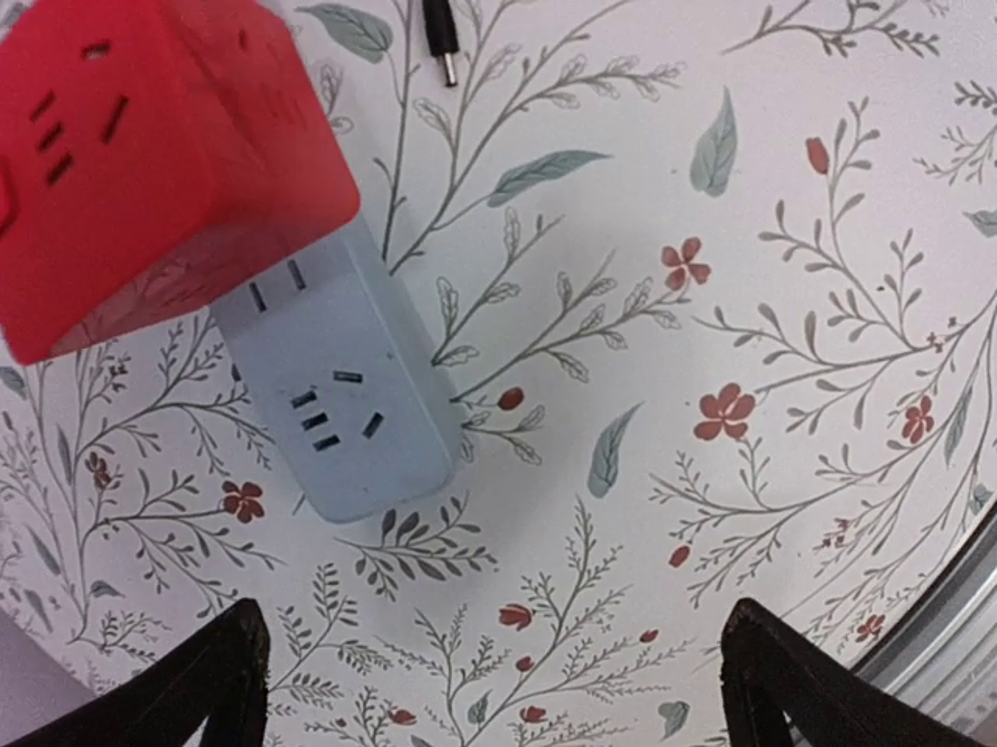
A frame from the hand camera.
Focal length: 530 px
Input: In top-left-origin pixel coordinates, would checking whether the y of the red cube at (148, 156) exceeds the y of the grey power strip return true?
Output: No
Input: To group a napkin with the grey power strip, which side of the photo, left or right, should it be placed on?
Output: Left
